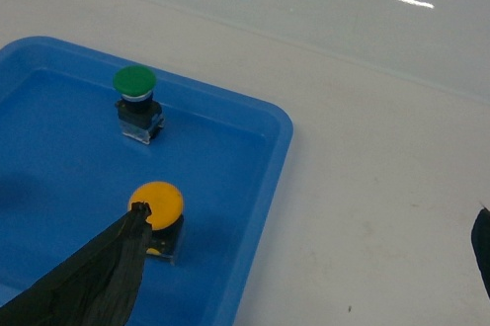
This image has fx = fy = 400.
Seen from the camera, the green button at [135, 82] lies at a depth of 0.352 metres.
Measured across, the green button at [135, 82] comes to 0.037 metres.
